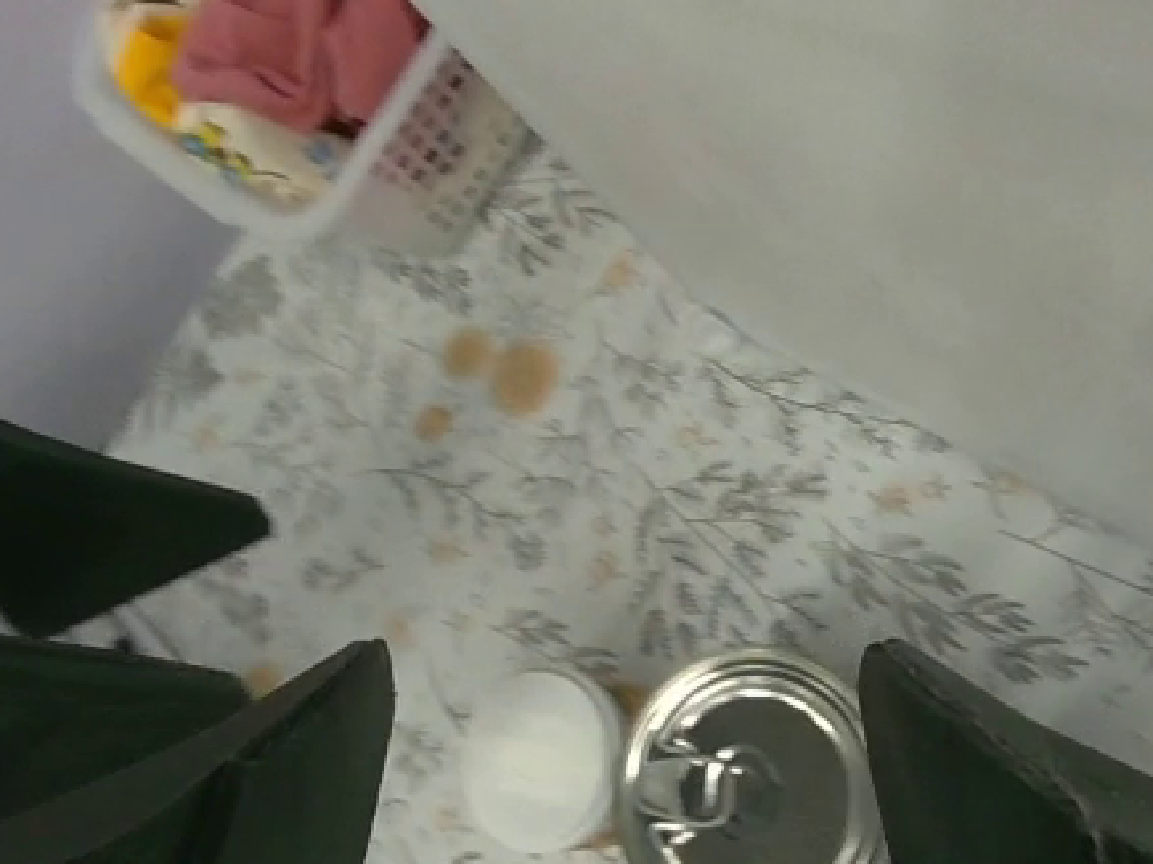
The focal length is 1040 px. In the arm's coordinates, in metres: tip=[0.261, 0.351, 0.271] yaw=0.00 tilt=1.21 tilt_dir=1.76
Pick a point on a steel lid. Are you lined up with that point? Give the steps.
Steel lid: pixel (748, 825)
Where the gripper would land if lowered straight down: (967, 767)
Gap right in the picture ≈ -0.043 m
Gap up in the picture ≈ -0.020 m
Picture right, in the arm's axes = (cos(yaw), sin(yaw)) = (cos(0.00), sin(0.00)) = (1.000, 0.000)
Picture up, in the arm's axes = (-sin(yaw), cos(yaw)) = (0.000, 1.000)
Move = gap right · picture right + gap up · picture up = -0.043 · (1.000, 0.000) + (-0.020) · (0.000, 1.000) = (-0.043, -0.020) m
New position = tip + move = (0.261, 0.351) + (-0.043, -0.020) = (0.218, 0.331) m
Distance to move = √((-0.043)² + (-0.020)²) = 0.047 m
Lined up (within 0.02 m)? 0.047 ≥ 0.02, so no
